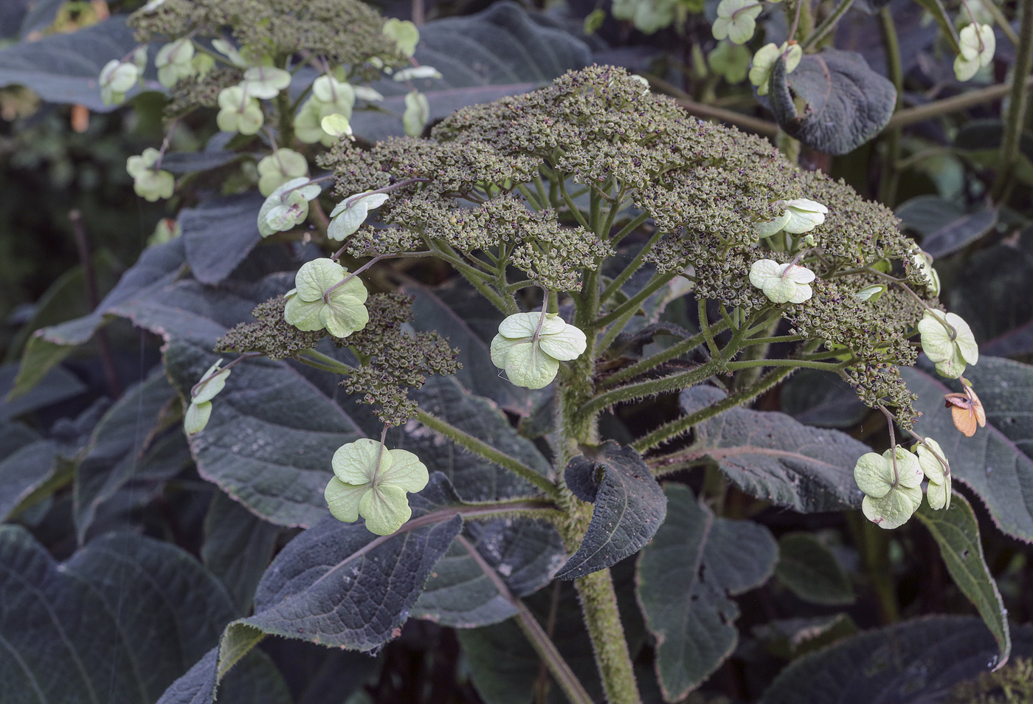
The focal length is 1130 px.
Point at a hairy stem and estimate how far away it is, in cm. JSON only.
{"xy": [488, 451], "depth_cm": 34.5}
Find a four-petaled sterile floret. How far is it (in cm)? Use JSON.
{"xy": [374, 485], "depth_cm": 30.2}
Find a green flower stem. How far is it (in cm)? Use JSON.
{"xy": [895, 131], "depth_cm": 50.2}
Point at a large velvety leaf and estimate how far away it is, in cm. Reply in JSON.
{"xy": [697, 587], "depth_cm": 43.1}
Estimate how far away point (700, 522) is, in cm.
44.9
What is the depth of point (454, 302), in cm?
47.2
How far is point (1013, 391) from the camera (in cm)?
40.8
